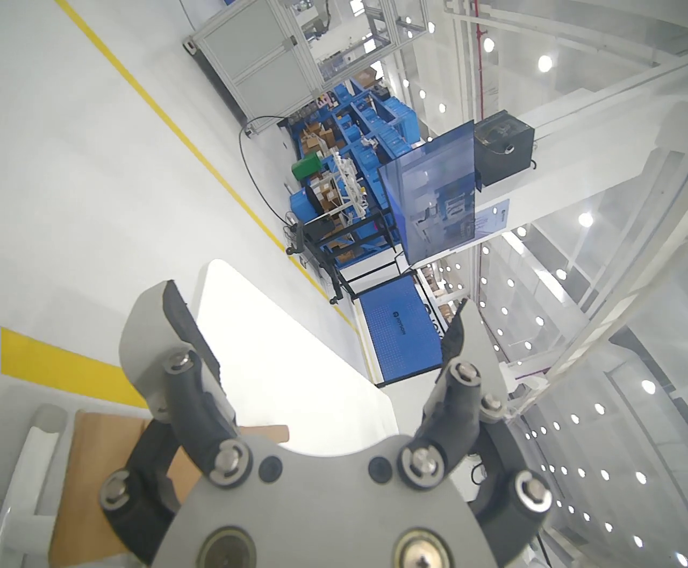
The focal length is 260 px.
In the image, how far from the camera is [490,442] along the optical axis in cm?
7.3

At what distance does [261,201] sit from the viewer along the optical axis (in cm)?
234.3

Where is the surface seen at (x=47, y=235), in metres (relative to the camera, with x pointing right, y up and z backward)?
(-0.800, 0.151, -0.673)

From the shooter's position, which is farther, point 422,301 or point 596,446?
point 596,446

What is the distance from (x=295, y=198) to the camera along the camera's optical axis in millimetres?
3227

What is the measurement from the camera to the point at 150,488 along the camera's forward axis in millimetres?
65

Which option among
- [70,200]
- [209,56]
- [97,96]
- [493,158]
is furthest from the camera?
[493,158]

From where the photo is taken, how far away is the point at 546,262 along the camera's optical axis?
15.597ft

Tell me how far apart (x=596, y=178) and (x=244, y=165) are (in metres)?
4.222

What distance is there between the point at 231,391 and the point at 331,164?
165.95 inches

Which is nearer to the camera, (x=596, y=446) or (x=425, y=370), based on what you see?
(x=425, y=370)

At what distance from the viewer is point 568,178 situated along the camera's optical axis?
9.790ft

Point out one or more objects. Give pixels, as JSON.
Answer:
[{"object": "carton", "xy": [86, 473]}]

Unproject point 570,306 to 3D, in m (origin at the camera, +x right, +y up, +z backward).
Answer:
(4.265, -0.326, -4.339)

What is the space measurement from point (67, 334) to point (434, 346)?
3590 mm

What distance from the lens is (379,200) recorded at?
10.135 feet

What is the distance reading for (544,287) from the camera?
471.3 centimetres

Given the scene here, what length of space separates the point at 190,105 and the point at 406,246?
7.519ft
